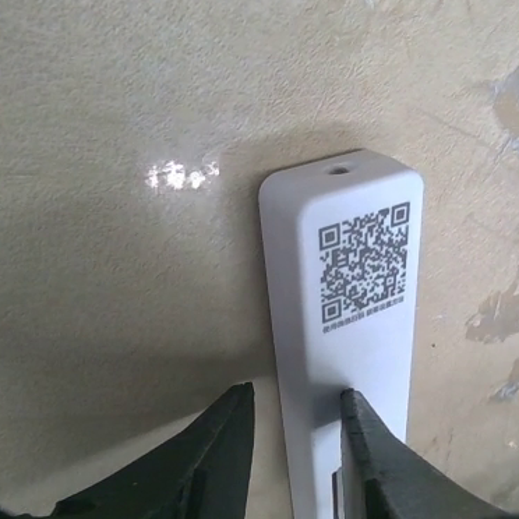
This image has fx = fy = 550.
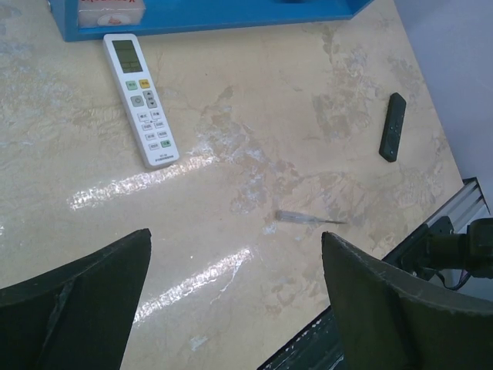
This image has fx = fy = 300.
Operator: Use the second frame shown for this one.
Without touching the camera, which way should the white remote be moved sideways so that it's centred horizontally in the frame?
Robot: right
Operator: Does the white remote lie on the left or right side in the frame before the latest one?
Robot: right
